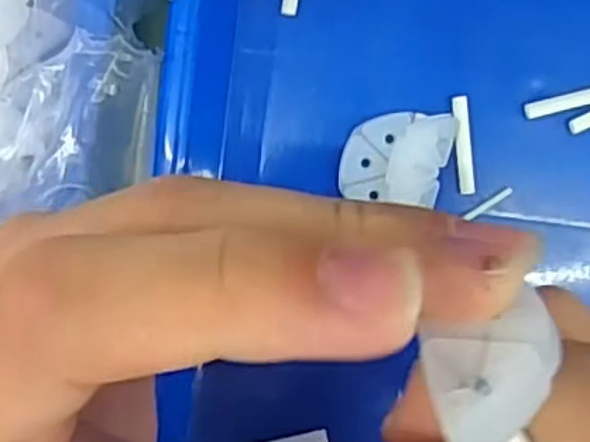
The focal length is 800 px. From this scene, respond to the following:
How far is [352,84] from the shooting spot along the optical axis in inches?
11.16

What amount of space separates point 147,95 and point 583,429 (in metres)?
0.186

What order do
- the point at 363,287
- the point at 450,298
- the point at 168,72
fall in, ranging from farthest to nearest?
the point at 168,72
the point at 450,298
the point at 363,287

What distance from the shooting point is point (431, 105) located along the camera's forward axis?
0.281m

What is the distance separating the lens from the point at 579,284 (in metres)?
0.283

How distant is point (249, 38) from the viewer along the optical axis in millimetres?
281

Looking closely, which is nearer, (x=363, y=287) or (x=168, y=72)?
(x=363, y=287)

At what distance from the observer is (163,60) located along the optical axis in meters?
0.259

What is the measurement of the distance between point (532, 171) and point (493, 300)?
177 millimetres

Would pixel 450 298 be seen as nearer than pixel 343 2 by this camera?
Yes

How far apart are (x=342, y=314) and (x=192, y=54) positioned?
183 mm

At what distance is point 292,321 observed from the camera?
92 mm

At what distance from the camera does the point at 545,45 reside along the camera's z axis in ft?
0.905

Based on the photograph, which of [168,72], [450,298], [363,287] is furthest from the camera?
[168,72]

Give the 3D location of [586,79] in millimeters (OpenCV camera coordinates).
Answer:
(99, -48, 278)

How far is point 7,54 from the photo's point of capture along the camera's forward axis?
26.3 cm

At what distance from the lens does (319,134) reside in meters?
0.286

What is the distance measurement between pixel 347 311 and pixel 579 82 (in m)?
0.214

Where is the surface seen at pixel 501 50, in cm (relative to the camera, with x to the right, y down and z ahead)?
(7.0, -5.8, 27.6)

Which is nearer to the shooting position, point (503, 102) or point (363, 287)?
point (363, 287)

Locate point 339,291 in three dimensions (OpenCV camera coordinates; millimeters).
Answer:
(5, 8, 94)
